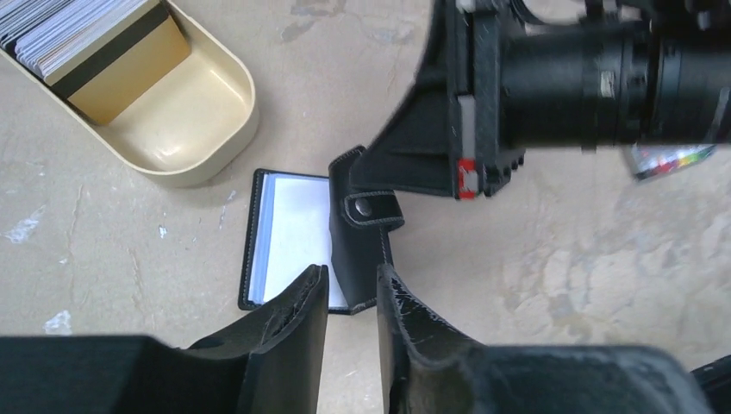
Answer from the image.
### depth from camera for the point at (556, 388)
1.2 inches.

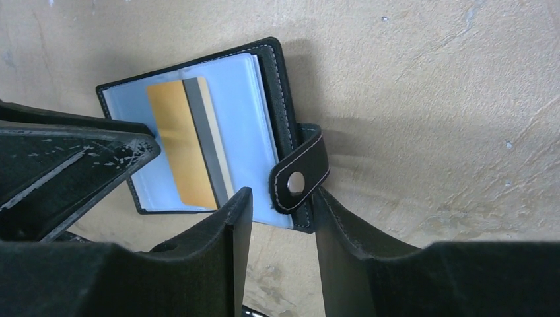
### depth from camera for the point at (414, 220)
6.3 inches.

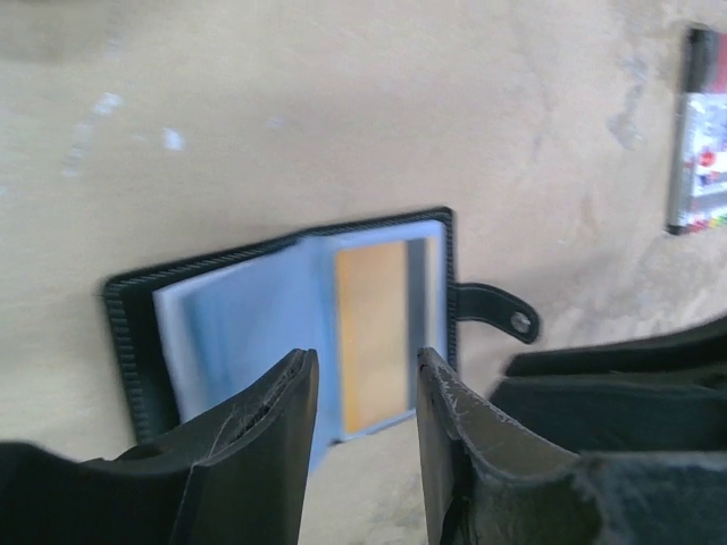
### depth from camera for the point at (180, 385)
7.1 inches.

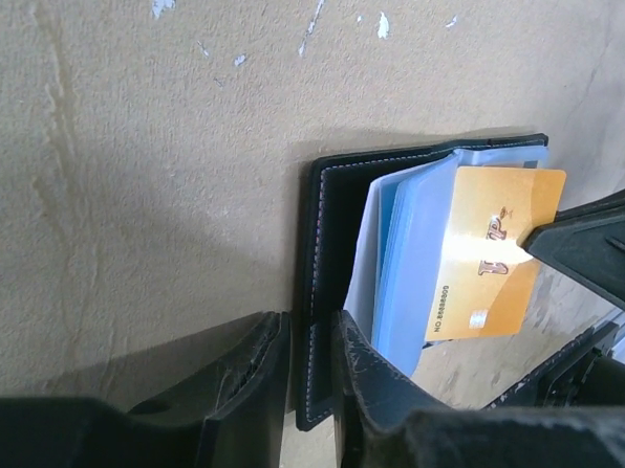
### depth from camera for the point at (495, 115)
8.0 inches.

